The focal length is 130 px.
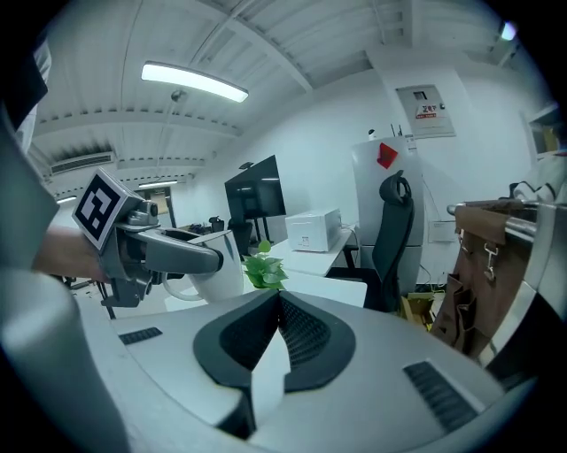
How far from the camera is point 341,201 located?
155.6 centimetres

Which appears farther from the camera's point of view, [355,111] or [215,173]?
[215,173]

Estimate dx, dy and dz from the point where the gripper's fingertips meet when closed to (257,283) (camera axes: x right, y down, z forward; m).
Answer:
(-0.075, 0.158, 0.348)

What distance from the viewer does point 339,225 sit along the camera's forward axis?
3.614ft

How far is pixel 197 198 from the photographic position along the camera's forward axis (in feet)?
14.442

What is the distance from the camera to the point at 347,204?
1.514 m

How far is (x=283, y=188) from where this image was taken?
2068 mm

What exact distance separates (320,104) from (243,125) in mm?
1577

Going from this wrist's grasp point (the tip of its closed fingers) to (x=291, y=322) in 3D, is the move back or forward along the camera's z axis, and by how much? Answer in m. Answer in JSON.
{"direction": "back", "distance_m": 0.023}

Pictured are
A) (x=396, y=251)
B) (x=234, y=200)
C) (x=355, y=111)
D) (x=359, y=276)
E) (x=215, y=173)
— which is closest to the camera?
(x=396, y=251)

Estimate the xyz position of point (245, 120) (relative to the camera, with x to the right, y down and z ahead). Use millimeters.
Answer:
(-664, -2019, 2157)

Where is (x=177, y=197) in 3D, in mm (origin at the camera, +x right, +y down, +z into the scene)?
(-3874, -1032, 4278)

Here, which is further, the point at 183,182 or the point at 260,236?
the point at 183,182

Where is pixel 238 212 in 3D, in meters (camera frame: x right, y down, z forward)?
(-0.664, -0.196, 2.080)

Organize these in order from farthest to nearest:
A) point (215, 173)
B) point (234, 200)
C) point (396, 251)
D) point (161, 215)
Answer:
point (161, 215)
point (215, 173)
point (234, 200)
point (396, 251)

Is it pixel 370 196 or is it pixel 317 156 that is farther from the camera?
pixel 317 156

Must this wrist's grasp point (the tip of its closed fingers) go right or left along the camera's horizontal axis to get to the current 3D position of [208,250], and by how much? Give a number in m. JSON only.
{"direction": "left", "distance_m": 0.063}

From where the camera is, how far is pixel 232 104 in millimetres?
1648

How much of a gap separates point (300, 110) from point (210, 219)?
2.911 metres

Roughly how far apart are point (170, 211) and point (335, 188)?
18.034ft

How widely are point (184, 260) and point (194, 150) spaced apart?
3968 mm

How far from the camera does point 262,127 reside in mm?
2042

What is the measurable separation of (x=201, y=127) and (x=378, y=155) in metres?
2.601

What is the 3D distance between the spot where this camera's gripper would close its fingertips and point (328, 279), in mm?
554

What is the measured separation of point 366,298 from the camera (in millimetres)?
679

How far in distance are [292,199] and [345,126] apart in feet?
4.002

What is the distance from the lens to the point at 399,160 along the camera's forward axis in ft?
2.356
